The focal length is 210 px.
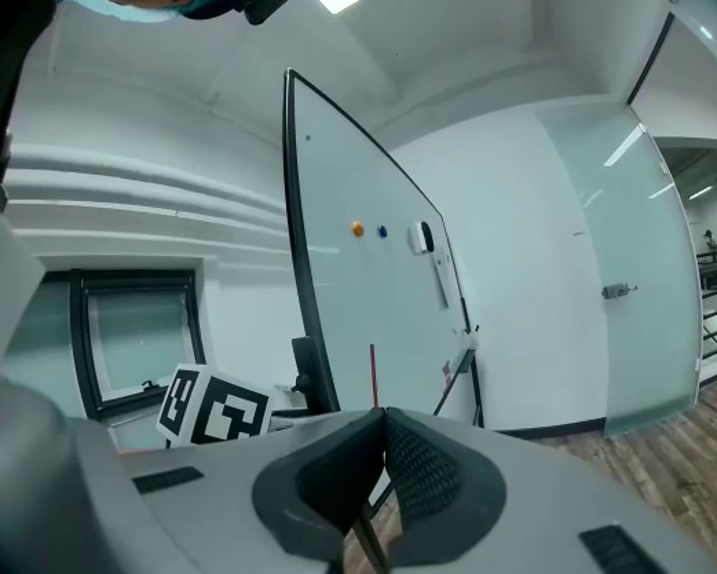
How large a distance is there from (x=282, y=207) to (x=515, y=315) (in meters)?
1.797

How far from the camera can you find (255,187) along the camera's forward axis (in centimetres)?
182.0

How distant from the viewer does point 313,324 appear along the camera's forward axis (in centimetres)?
26.9

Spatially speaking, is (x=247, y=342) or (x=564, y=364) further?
(x=247, y=342)

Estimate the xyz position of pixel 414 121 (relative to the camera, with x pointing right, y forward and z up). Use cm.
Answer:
(47.8, 162.7, 154.6)

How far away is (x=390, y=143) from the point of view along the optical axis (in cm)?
176.4

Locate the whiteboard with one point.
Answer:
[352, 284]

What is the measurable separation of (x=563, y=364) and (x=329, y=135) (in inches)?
66.76

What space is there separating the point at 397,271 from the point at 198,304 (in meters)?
1.640

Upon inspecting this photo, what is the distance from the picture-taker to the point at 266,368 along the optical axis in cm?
161.4

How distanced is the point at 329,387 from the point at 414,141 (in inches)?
76.73

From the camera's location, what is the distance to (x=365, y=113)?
1.962 metres

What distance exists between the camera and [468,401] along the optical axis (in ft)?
4.204

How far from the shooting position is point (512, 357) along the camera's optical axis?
1129 millimetres

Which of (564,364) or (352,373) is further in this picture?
(564,364)

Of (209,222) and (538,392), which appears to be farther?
(209,222)

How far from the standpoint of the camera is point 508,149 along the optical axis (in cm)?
112.3

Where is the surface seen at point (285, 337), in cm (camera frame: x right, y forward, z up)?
(-67.7, 184.5, -45.8)
